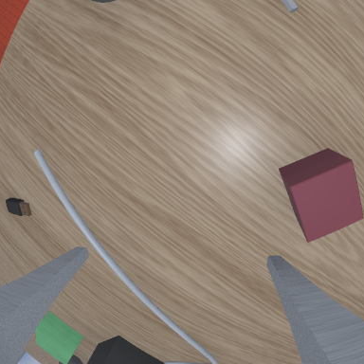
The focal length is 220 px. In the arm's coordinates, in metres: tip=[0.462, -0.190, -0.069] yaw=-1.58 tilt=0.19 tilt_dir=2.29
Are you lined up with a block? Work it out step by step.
Block: at (57, 337)
Going straight down, the gripper lands at: (183, 236)
Error right in the picture ≈ -0.184 m
Error up in the picture ≈ -0.190 m
Picture right, in the arm's axes = (cos(yaw), sin(yaw)) = (cos(-1.58), sin(-1.58)) = (-0.009, -1.000)
Picture up, in the arm's axes = (-sin(yaw), cos(yaw)) = (1.000, -0.009)
Move = error right × picture right + error up × picture up = -0.184 × (-0.009, -1.000) + (-0.190) × (1.000, -0.009) = (-0.188, 0.186) m
New position = tip + move = (0.462, -0.190) + (-0.188, 0.186) = (0.274, -0.004) m
Distance to move = √((-0.188)² + 0.186²) = 0.264 m
Lined up (within 0.02 m)? 0.264 ≥ 0.02, so no
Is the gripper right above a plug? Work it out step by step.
Plug: at (18, 206)
Going straight down, the gripper lands at: (183, 236)
Error right in the picture ≈ -0.162 m
Error up in the picture ≈ 0.007 m
Picture right, in the arm's axes = (cos(yaw), sin(yaw)) = (cos(-1.58), sin(-1.58)) = (-0.009, -1.000)
Picture up, in the arm's axes = (-sin(yaw), cos(yaw)) = (1.000, -0.009)
Move = error right × picture right + error up × picture up = -0.162 × (-0.009, -1.000) + 0.007 × (1.000, -0.009) = (0.008, 0.162) m
New position = tip + move = (0.462, -0.190) + (0.008, 0.162) = (0.470, -0.028) m
Distance to move = √(0.008² + 0.162²) = 0.162 m
Lined up (within 0.02 m)? 0.162 ≥ 0.02, so no
